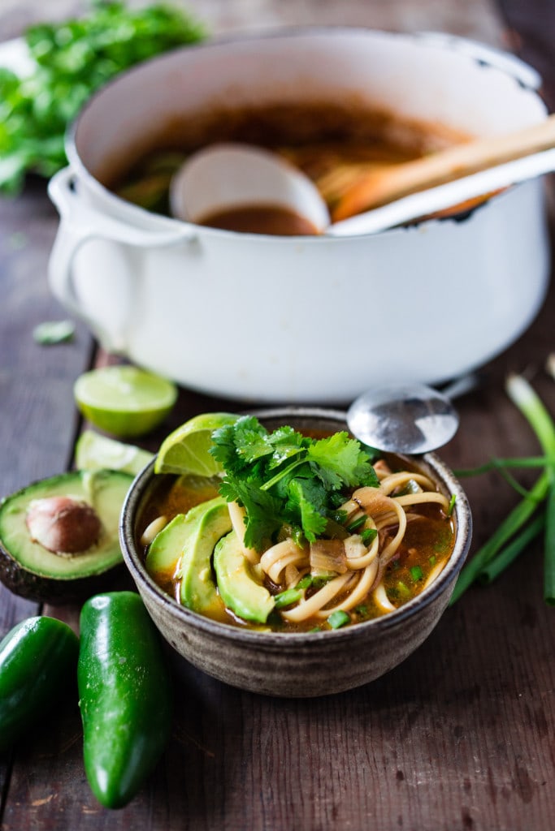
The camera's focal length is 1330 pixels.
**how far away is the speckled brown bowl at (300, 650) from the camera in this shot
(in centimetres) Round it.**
50

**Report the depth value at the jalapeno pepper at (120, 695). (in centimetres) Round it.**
51

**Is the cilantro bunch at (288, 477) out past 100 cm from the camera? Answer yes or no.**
No

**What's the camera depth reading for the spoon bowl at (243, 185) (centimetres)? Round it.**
82

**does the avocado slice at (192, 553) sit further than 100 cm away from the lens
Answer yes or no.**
No

